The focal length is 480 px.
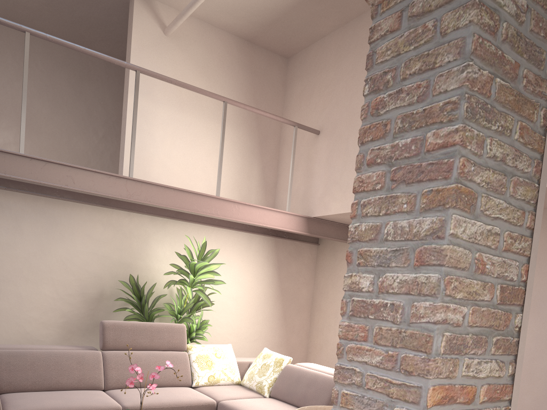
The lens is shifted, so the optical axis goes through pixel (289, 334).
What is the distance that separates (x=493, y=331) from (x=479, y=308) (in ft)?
0.37

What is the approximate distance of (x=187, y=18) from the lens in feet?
17.4

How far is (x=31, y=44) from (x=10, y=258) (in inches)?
128

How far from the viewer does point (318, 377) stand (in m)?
4.02

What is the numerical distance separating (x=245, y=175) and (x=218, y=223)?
0.75 metres

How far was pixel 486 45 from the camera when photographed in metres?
1.28

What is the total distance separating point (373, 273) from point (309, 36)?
16.8 ft

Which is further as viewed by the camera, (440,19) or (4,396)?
(4,396)

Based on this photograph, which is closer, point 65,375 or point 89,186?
point 65,375

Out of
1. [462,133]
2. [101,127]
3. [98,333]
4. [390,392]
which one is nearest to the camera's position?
[462,133]

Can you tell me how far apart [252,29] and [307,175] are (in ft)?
5.62

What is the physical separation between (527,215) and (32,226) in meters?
4.47

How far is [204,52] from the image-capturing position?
5439 millimetres

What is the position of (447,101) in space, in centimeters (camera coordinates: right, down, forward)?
(42, -62, 129)

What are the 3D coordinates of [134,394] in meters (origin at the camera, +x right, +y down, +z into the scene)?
(-1.27, 0.49, 3.94)

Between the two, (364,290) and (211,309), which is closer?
(364,290)

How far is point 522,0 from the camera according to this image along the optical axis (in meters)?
1.34

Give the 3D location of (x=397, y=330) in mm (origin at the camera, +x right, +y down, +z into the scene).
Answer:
(312, -10, 1411)

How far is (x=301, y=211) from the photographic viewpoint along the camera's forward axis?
574 centimetres

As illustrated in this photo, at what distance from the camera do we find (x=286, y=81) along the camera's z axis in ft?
19.9

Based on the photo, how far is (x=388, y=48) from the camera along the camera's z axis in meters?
1.47

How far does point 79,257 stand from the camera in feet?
15.9

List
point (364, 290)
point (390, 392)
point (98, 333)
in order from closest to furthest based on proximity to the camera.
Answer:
point (390, 392) → point (364, 290) → point (98, 333)
